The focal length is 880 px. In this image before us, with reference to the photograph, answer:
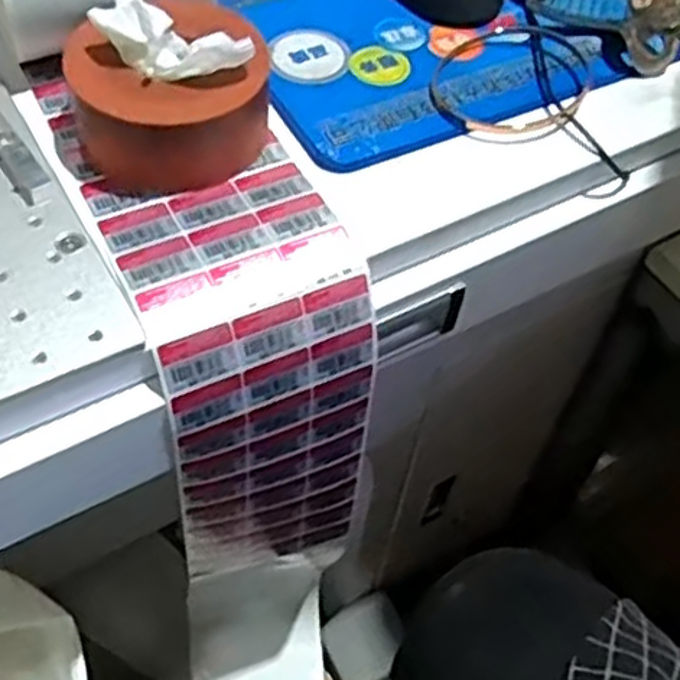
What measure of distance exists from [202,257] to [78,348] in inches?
2.82

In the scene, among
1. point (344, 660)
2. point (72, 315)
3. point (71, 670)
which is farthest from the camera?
point (344, 660)

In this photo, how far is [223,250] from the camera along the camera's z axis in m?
0.410

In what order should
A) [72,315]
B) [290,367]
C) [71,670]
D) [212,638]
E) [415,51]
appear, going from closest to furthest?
[72,315] → [290,367] → [415,51] → [71,670] → [212,638]

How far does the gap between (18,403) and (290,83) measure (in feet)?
0.765

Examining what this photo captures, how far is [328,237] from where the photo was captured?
0.420 m

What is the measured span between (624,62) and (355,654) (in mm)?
580

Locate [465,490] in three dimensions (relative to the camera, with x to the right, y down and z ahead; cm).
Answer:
(11.6, 13.9, 81.9)

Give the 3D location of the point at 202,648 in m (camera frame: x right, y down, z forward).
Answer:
(-0.111, 0.250, 0.717)

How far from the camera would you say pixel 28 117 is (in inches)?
17.96

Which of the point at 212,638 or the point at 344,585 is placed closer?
the point at 212,638

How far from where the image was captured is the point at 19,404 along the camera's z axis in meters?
0.360

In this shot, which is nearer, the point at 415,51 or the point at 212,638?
the point at 415,51

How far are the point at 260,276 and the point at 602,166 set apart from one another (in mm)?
204

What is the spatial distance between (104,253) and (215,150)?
0.074m

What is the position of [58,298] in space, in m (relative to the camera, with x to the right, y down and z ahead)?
(-0.124, -0.018, 0.386)

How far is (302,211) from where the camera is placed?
0.426 meters

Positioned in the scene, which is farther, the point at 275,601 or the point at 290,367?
the point at 275,601

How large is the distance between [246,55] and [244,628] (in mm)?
490

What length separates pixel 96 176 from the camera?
0.435 metres

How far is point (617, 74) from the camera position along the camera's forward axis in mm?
511

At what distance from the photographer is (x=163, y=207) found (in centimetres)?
42.6

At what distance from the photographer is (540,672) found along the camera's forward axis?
38.2cm
